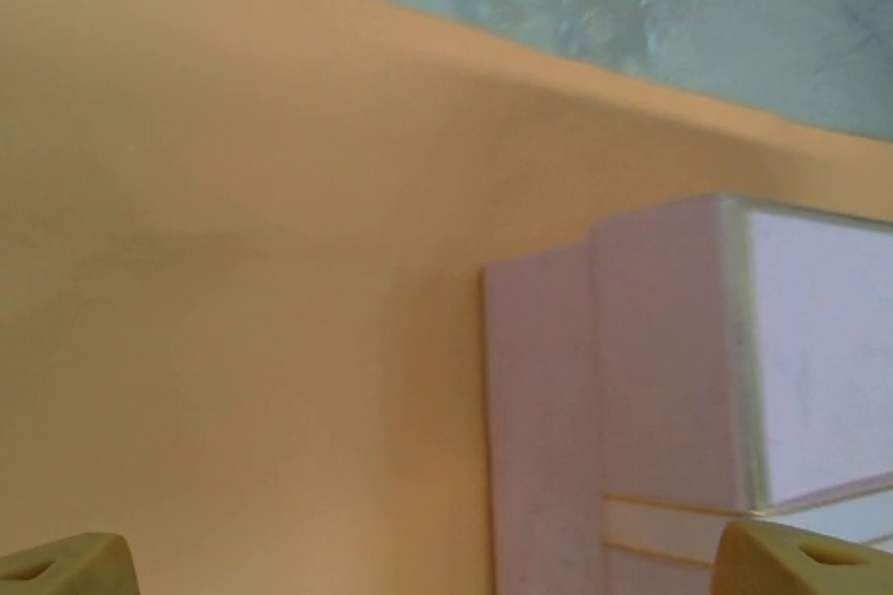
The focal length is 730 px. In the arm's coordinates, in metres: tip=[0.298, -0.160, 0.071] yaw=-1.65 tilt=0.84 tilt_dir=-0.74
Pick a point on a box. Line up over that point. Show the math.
Box: pixel (717, 361)
Spot straight below the gripper: (250, 511)
Gap right in the picture ≈ 0.052 m
Gap up in the picture ≈ 0.027 m
Picture right, in the arm's axes = (cos(yaw), sin(yaw)) = (cos(-1.65), sin(-1.65)) = (-0.079, -0.997)
Picture up, in the arm's axes = (-sin(yaw), cos(yaw)) = (0.997, -0.079)
Move = gap right · picture right + gap up · picture up = 0.052 · (-0.079, -0.997) + 0.027 · (0.997, -0.079) = (0.023, -0.054) m
Target = tip + move = (0.298, -0.160) + (0.023, -0.054) = (0.321, -0.214) m
Length of the move = √(0.023² + (-0.054)²) = 0.059 m
Lined up before the move (within 0.02 m)? 0.059 ≥ 0.02, so no
